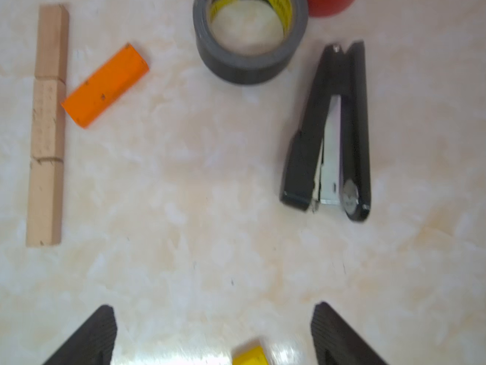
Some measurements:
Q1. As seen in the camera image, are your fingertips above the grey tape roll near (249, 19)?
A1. No.

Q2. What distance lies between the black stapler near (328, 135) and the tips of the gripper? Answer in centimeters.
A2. 19 cm.

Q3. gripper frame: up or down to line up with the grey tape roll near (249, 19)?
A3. Move the gripper up.

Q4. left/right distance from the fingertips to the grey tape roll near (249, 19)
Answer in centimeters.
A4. 4 cm right, roughly.

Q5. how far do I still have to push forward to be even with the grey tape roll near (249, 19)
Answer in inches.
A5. 10 in or so.

